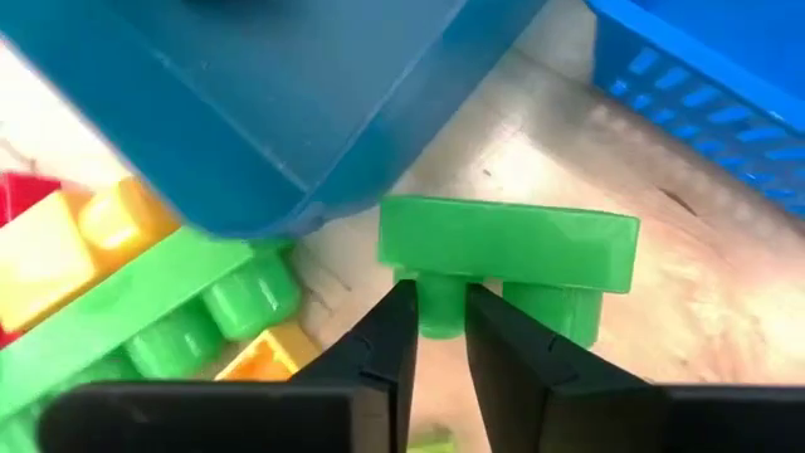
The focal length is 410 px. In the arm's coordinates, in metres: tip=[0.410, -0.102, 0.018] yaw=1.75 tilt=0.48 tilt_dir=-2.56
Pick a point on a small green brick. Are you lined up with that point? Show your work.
Small green brick: at (510, 244)
Going straight down, the gripper lands at: (442, 298)
Gap right in the image ≈ 0.018 m
Gap up in the image ≈ 0.014 m
Image right, in the arm's axes = (cos(yaw), sin(yaw)) = (cos(1.75), sin(1.75)) = (-0.178, 0.984)
Image up, in the arm's axes = (-sin(yaw), cos(yaw)) = (-0.984, -0.178)
Move = gap right × image right + gap up × image up = 0.018 × (-0.178, 0.984) + 0.014 × (-0.984, -0.178) = (-0.017, 0.015) m
Goal = tip + move = (0.410, -0.102) + (-0.017, 0.015) = (0.393, -0.087) m
Distance to move = √((-0.017)² + 0.015²) = 0.023 m
Lined up (within 0.02 m)? 0.023 ≥ 0.02, so no
